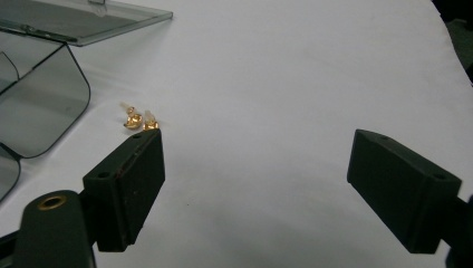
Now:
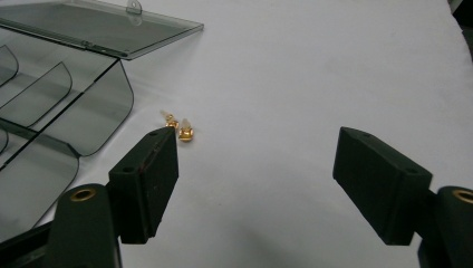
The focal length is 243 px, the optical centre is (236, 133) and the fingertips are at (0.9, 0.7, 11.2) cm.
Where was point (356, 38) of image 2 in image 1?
[337, 24]
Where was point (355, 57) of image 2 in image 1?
[337, 43]
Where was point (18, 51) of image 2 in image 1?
out of view
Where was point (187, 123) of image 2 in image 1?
[150, 116]
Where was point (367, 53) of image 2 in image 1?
[349, 38]
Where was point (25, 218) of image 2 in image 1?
out of view
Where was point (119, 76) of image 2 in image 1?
[70, 66]
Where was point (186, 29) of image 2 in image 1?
[152, 17]
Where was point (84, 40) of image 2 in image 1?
[24, 24]
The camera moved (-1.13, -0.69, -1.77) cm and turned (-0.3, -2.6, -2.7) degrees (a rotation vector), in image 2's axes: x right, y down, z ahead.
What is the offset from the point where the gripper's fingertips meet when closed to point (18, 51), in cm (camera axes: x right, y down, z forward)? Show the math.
Same point in image 1: out of view, so can't triangulate
Depth by eye ≈ 22.3 cm
Right of the camera = (x − centre x) × depth ÷ focal length = (18 − 236) × 22.3 ÷ 243 = -20.0 cm
Down from the camera = (y − centre y) × depth ÷ focal length = (51 − 133) × 22.3 ÷ 243 = -7.5 cm
From the fingertips = (right, down, depth) − fingertips = (-20.0, -7.5, 22.3) − (0.9, 0.7, 11.2) = (-20.9, -8.2, 11.1) cm
Would closing now pinch that exact spot? no
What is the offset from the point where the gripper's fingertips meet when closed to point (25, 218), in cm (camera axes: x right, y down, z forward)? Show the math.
Same point in image 1: out of view, so can't triangulate
Depth by eye ≈ 13.2 cm
Right of the camera = (x − centre x) × depth ÷ focal length = (25 − 236) × 13.2 ÷ 243 = -11.5 cm
Down from the camera = (y − centre y) × depth ÷ focal length = (218 − 133) × 13.2 ÷ 243 = 4.6 cm
From the fingertips = (right, down, depth) − fingertips = (-11.5, 4.6, 13.2) − (0.9, 0.7, 11.2) = (-12.4, 3.9, 2.0) cm
Would closing now pinch that exact spot? no
